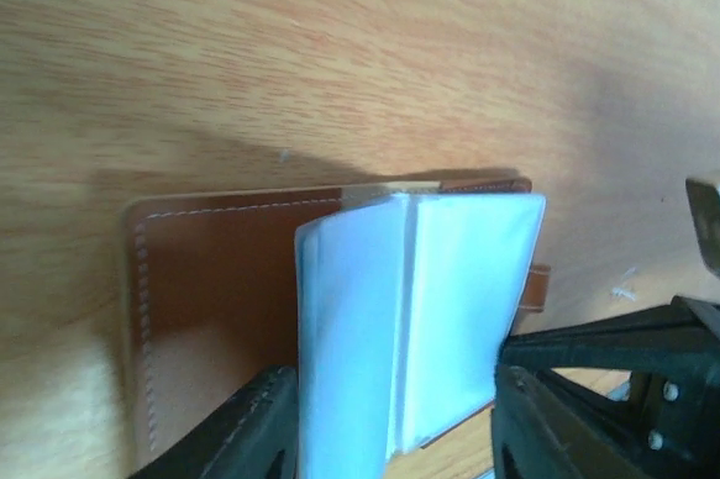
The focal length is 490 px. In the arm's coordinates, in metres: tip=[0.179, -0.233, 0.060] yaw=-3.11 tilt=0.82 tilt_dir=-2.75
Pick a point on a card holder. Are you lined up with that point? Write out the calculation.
Card holder: pixel (210, 263)
Going straight down, the gripper lands at: (260, 319)
Error right in the image ≈ -0.012 m
Error up in the image ≈ 0.018 m
Image right, in the arm's axes = (cos(yaw), sin(yaw)) = (cos(-3.11), sin(-3.11)) = (-1.000, -0.032)
Image up, in the arm's axes = (-sin(yaw), cos(yaw)) = (0.032, -1.000)
Move = error right · image right + error up · image up = -0.012 · (-1.000, -0.032) + 0.018 · (0.032, -1.000) = (0.013, -0.018) m
New position = tip + move = (0.179, -0.233) + (0.013, -0.018) = (0.192, -0.251) m
Length of the move = √(0.013² + (-0.018)²) = 0.022 m
Lined up (within 0.02 m)? 0.022 ≥ 0.02, so no
